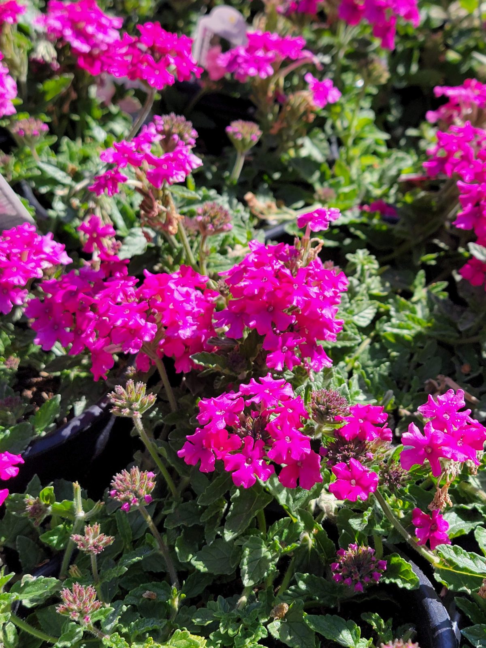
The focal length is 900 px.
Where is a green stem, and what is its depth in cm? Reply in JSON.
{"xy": [74, 529], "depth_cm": 39.9}
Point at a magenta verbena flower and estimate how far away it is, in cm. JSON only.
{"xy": [255, 435], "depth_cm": 37.0}
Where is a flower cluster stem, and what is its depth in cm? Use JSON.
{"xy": [160, 546], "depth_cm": 40.4}
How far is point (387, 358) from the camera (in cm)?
50.5
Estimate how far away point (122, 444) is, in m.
0.498
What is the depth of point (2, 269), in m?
0.418
